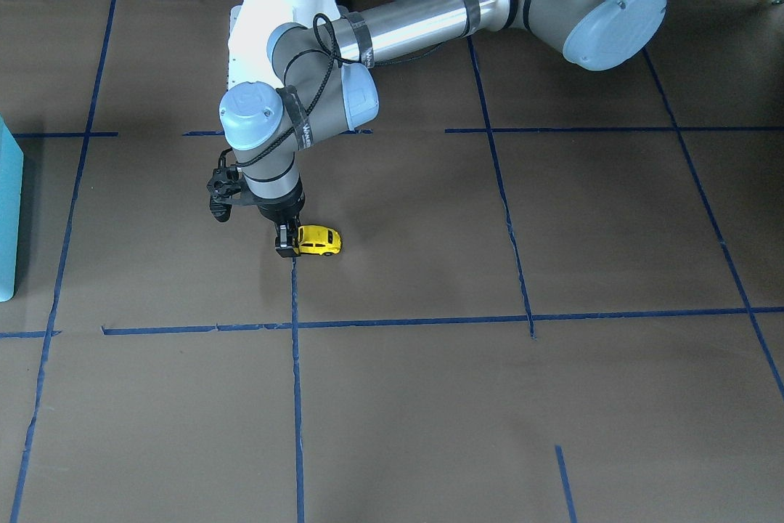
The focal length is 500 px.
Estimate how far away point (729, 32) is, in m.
1.179
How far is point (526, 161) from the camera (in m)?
0.990
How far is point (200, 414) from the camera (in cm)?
77.3
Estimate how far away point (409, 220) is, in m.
0.923
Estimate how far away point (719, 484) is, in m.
0.759
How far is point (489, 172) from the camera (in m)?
0.976
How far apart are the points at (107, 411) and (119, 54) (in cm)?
74.1
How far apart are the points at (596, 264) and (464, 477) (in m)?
0.449
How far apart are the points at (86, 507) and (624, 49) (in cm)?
97.8
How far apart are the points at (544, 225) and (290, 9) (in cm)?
61.1
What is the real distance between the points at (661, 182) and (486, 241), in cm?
39.1
